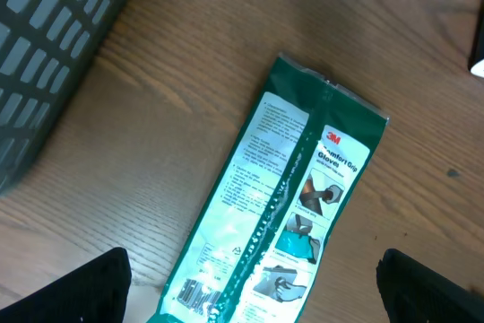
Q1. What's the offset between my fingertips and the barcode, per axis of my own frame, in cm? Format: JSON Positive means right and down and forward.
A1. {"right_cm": -5.1, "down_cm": 16.9, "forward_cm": 12.3}

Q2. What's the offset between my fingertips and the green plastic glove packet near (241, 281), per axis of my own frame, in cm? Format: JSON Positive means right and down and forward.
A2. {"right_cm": -1.0, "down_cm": 15.5, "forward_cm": 13.1}

